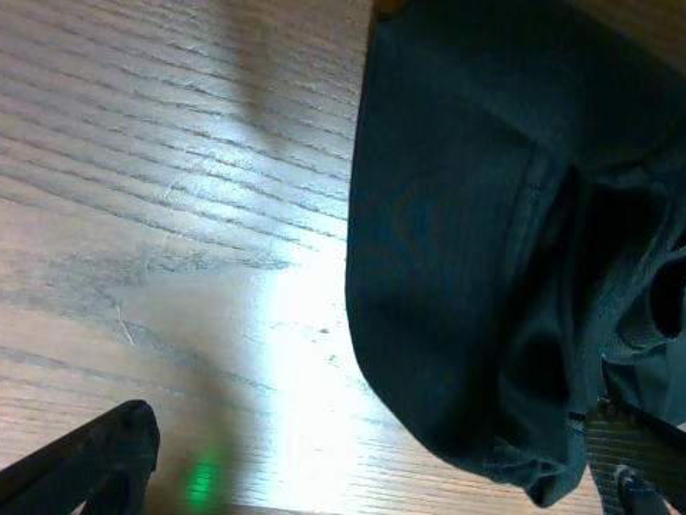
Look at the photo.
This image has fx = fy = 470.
(1) Before grasping the black garment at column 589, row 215, does the gripper need to go left? True or false?
Solution: False.
(2) How far ahead of your fingertips is the black garment, counting only the way the gripper faces? Tell me briefly.
Solution: 79 millimeters forward.
(3) To aim at the black garment, must I shift up or down in what my camera sees? Tell me briefly.
Solution: Up in the wrist-cam view.
